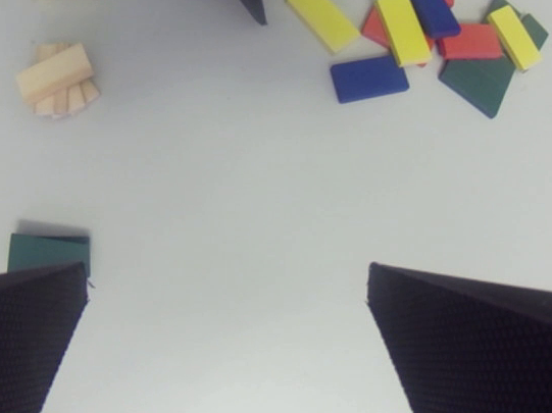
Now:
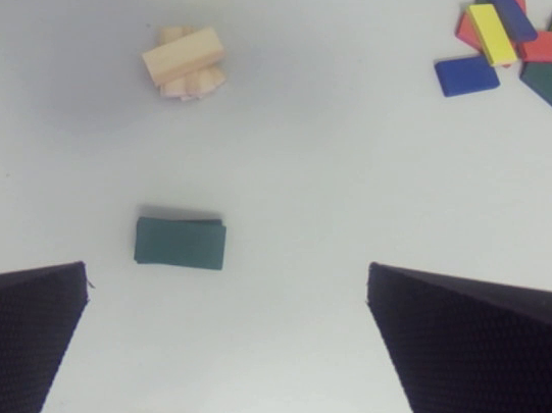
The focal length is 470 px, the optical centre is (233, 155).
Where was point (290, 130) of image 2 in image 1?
[160, 144]
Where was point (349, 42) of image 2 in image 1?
[233, 47]
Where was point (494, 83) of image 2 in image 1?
[403, 85]
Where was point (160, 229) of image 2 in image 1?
[30, 245]
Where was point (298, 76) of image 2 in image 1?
[173, 88]
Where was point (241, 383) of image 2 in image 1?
[111, 394]
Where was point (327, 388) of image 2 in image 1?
[196, 405]
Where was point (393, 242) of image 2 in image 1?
[267, 262]
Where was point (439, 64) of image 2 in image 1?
[335, 67]
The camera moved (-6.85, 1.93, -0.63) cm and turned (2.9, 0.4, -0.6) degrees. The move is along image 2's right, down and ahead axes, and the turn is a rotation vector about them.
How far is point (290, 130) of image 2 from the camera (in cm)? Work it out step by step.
In image 1: (160, 144)
Lens distortion: small
With the camera's turn undone = (160, 144) rotated by (-2.9, -0.4, 0.6) degrees = (157, 167)
Shift in x = 157 - 290 = -133 px
Pixels from centre = 157 - 233 = -76 px
Depth = (focal length · move right - pixels from centre · move ahead) / shift = (470 · (-6.85) - (-76) · (-0.63)) / (-133) = (-3219.5 - 47.88) / (-133) = -3267.38 / (-133) = 24.6 cm
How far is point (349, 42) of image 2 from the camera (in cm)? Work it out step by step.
In image 1: (233, 47)
Lens distortion: too large to triangulate
Depth ≈ 26.0 cm
